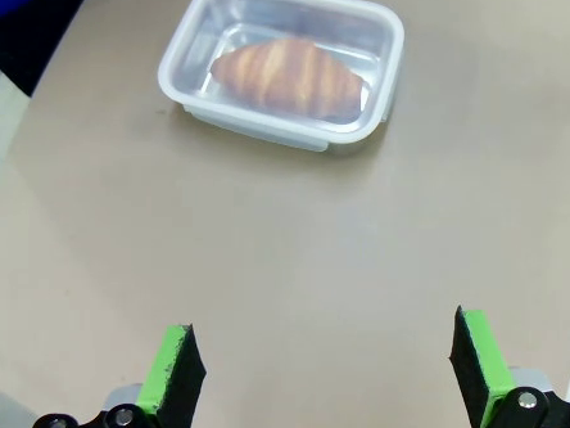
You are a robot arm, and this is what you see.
The spot at x=510, y=273 is at a depth of 36.6 centimetres.
The distance from the camera to the spot at x=89, y=16 is 47.5 centimetres.
The estimated distance from the spot at x=335, y=28 to the spot at x=379, y=273 is 22.2 centimetres.
The spot at x=510, y=273 and the spot at x=303, y=417 are 21.2 centimetres apart.
Looking through the camera, the spot at x=335, y=28 is about 40.4 centimetres away.
The spot at x=488, y=109 is at a depth of 40.0 centimetres.
